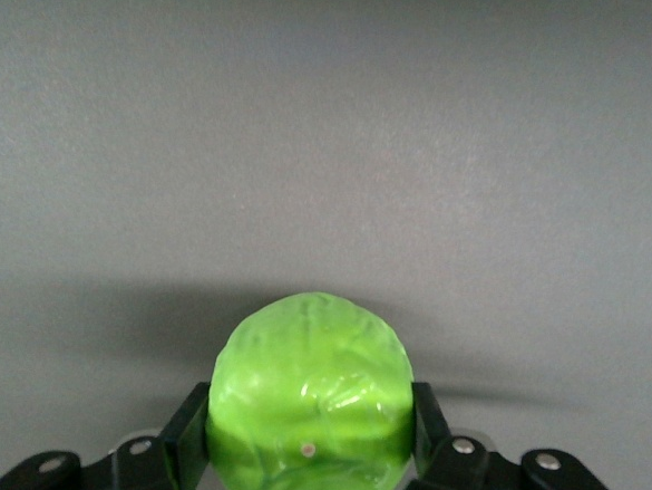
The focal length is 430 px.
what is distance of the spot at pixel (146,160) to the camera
190 mm

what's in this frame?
A black two-finger gripper is holding a shiny, rounded green object that looks like a toy cabbage in front of a plain grey surface.

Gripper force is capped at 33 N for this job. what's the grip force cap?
The cap is 33 N.

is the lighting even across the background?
No, there's a soft dark shadow band across it and the brightness varies.

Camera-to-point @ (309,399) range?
122 mm

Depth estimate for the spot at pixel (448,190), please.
188 mm

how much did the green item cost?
Can't tell from a photo.

